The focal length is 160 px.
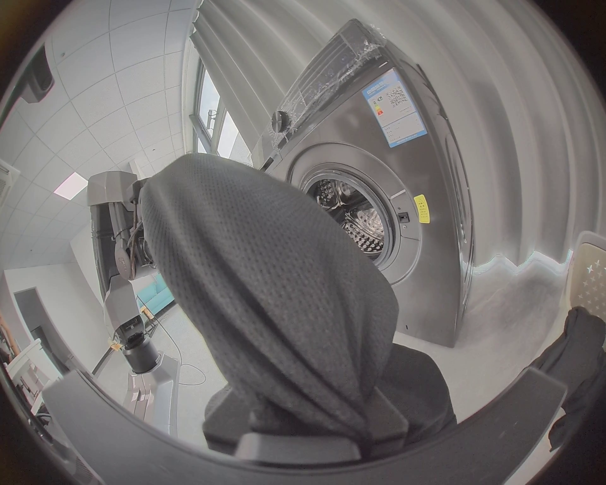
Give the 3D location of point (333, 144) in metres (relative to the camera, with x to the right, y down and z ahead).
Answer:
(0.065, -0.210, 0.317)

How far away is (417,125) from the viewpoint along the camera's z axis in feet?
0.594

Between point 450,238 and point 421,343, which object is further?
point 421,343

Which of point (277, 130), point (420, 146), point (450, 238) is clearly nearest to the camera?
point (420, 146)

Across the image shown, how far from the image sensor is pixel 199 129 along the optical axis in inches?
85.39

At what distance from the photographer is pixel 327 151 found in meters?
0.345

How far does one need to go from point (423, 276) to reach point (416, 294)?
7.3 cm

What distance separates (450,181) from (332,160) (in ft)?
0.810

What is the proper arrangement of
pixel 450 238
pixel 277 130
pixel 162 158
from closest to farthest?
pixel 450 238 → pixel 277 130 → pixel 162 158

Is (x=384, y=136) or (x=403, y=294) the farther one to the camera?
(x=403, y=294)

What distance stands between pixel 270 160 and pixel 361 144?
0.338m

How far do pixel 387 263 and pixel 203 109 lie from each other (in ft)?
10.208

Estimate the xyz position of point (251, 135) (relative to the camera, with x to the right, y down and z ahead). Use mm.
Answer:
(-395, -816, 1089)

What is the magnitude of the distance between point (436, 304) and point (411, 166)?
0.334 metres

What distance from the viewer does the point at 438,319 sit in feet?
1.111

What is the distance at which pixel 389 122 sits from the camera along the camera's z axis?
210 mm

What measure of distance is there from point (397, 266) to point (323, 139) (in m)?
0.353

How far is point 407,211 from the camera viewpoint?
11.22 inches

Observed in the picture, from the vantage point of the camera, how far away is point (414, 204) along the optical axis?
26.1 centimetres

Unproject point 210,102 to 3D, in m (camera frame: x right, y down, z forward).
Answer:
(-1.302, -1.950, 1.650)

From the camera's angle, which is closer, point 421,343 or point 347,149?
point 347,149

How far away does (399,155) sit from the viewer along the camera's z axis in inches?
9.10

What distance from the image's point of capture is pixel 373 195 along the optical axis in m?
0.324
